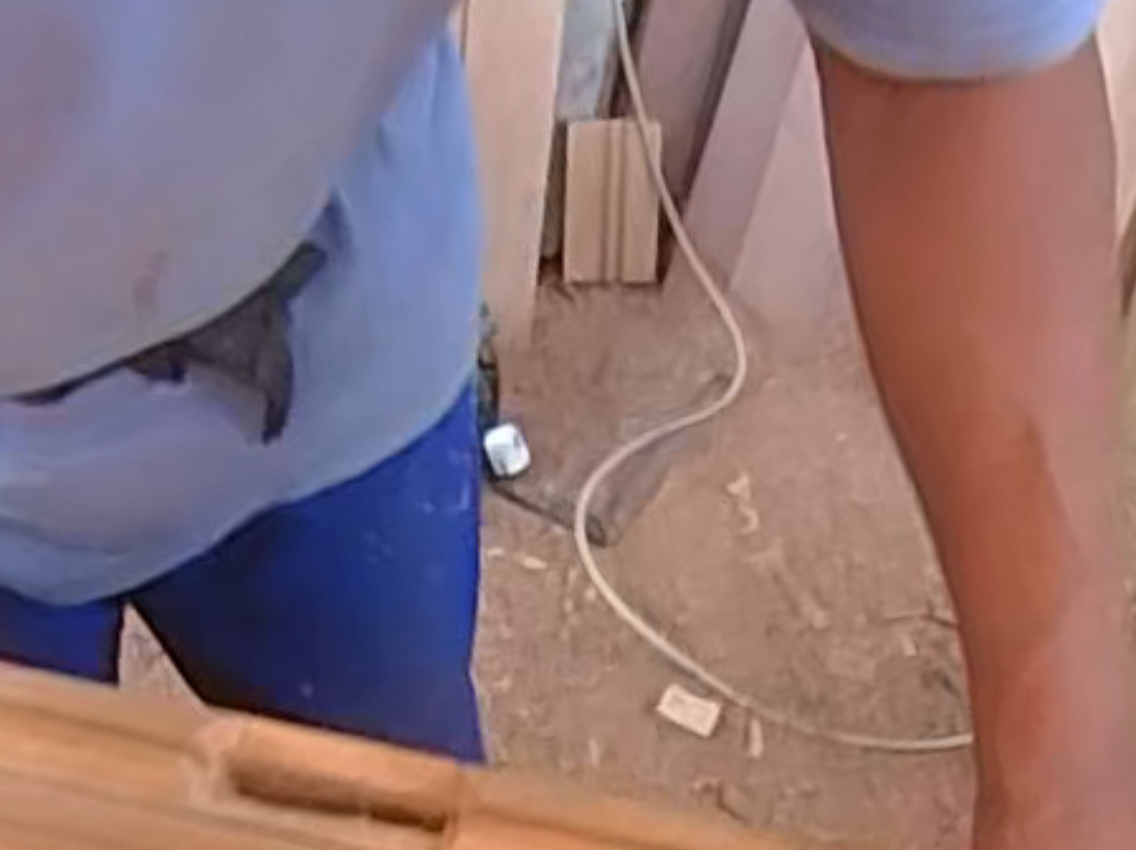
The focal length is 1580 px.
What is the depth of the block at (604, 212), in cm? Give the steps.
Endpoints: (611, 119), (611, 285)
Actual span ≈ 18.9 cm
Span in the image = 285 - 119 = 166 px
Distance from the camera = focal length × actual span / span in the image = 1580 × 18.9 / 166 = 179.9 cm
